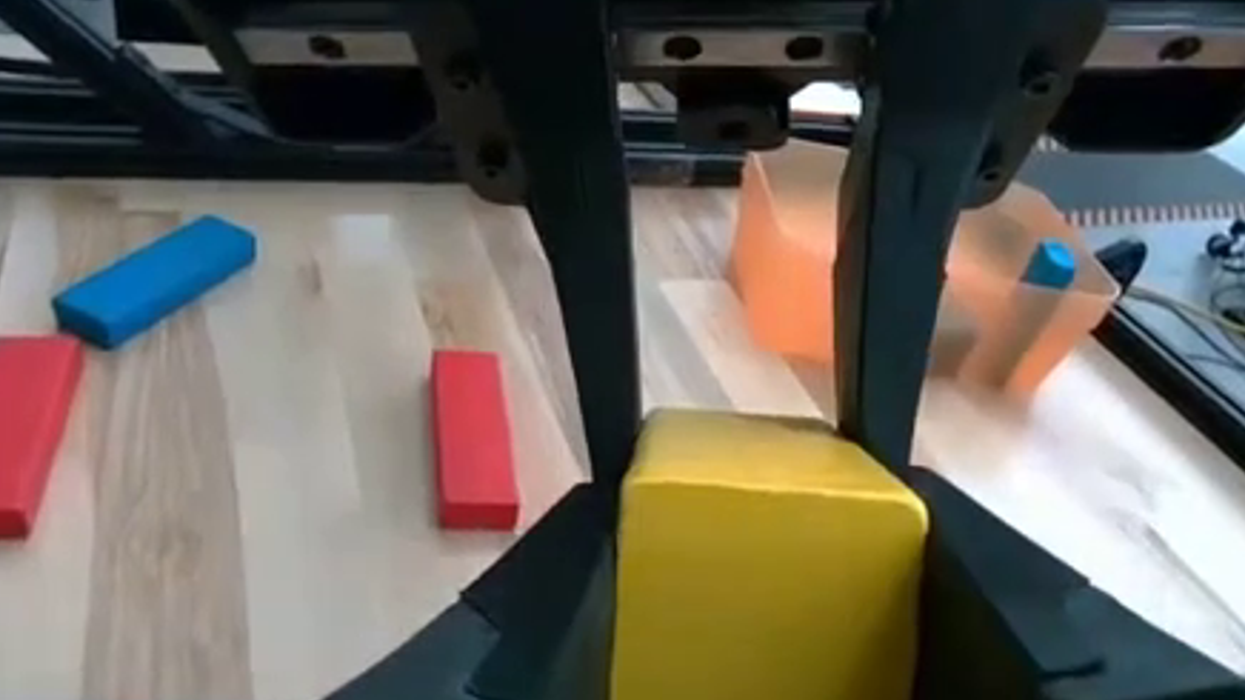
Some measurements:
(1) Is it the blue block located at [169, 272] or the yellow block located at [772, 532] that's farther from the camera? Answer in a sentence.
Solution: When the blue block located at [169, 272] and the yellow block located at [772, 532] are compared by camera distance, the farther is the blue block.
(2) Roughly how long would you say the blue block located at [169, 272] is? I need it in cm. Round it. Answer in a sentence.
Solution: At its longest, the blue block located at [169, 272] measures roughly 9 cm.
